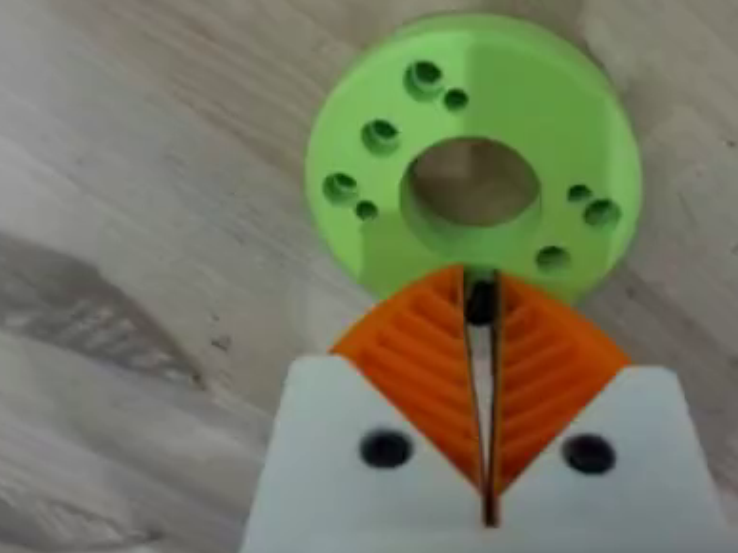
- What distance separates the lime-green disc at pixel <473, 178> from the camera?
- 19.5 centimetres
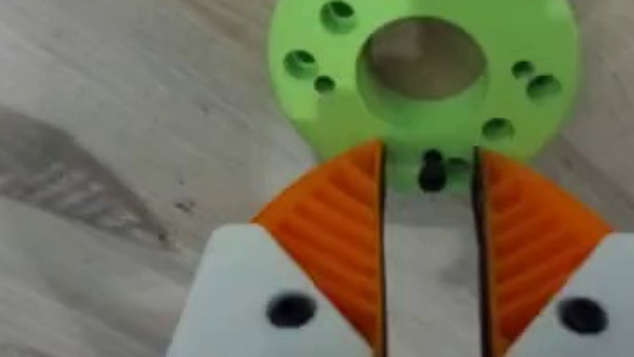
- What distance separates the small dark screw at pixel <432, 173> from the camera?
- 18.6 centimetres
